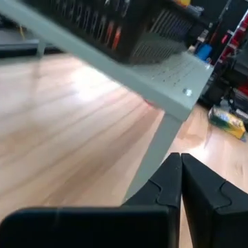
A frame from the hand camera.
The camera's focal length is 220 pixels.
<question>Of the spot at pixel x=26, y=130 and the crayon box seen at x=228, y=123, which one is farther from the camera? Reply in plain English.</question>
<answer>The crayon box seen at x=228, y=123 is deeper.</answer>
<question>Which is closer to the camera if you compare the spot at pixel x=225, y=48 and the spot at pixel x=82, y=71? Reply in plain English.</question>
<answer>The spot at pixel x=82, y=71 is in front.</answer>
<question>Let me check the distance from the crayon box seen at x=228, y=123 to the spot at pixel x=89, y=175. Reply in plain English.</question>
<answer>Estimated: 0.421 meters.</answer>
<question>nearer the camera? the spot at pixel x=169, y=156 or the spot at pixel x=22, y=84
Reply in plain English.</question>
<answer>That would be the spot at pixel x=169, y=156.</answer>
<question>What's the camera's distance to the spot at pixel x=89, y=175? Reply in plain English.</question>
<answer>Roughly 0.276 meters.</answer>
<question>Give me the range from the camera to the spot at pixel x=24, y=86. Reply in plain English.</question>
<answer>Approximately 0.384 meters.</answer>
